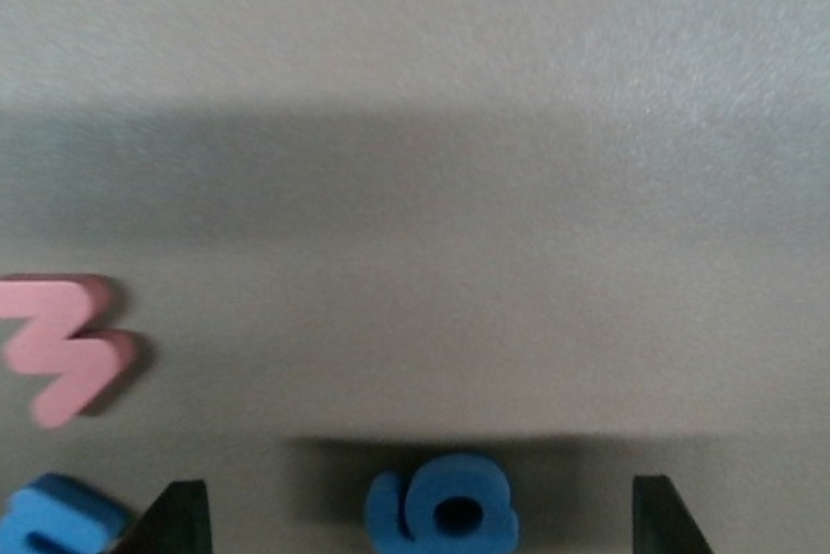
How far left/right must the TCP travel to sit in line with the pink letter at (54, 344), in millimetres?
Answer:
Left: 82mm
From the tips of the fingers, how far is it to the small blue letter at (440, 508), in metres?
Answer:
About 0.008m
